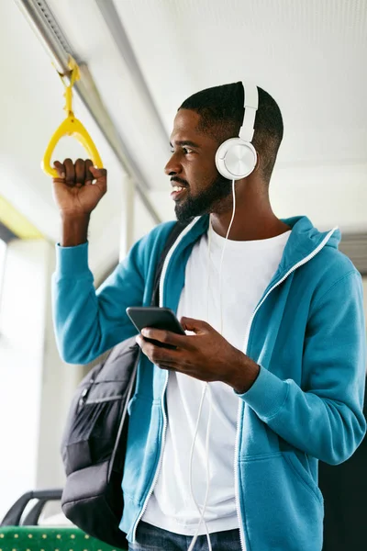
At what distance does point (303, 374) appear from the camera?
972mm

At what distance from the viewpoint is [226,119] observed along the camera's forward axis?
3.83 feet

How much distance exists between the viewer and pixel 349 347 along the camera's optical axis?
0.94 m

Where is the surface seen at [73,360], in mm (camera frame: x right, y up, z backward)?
(-221, -171, -1118)

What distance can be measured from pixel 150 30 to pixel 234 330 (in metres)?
1.16

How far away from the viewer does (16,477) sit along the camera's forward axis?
7.66 ft

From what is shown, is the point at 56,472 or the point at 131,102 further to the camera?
the point at 56,472

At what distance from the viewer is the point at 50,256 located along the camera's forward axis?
2.64 metres

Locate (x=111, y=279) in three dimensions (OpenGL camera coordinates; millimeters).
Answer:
(-157, -9, -1206)

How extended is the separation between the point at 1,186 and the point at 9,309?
23.5 inches

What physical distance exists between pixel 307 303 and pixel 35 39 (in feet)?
4.15

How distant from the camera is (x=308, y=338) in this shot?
0.98m

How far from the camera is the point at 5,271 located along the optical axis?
2625 mm

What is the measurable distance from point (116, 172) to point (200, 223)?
1474 mm

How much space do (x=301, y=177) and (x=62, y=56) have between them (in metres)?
1.57

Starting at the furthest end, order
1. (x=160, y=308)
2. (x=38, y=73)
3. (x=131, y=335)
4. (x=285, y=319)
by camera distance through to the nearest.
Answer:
(x=38, y=73) → (x=131, y=335) → (x=285, y=319) → (x=160, y=308)

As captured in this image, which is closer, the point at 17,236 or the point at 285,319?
the point at 285,319

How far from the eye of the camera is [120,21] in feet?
5.60

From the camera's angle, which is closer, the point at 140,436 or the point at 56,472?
the point at 140,436

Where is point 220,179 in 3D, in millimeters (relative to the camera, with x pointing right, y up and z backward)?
(75, 195, -1125)

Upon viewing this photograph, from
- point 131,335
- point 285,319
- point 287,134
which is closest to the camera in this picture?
point 285,319

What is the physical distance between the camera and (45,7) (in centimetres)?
144

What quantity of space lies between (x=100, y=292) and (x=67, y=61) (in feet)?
2.80
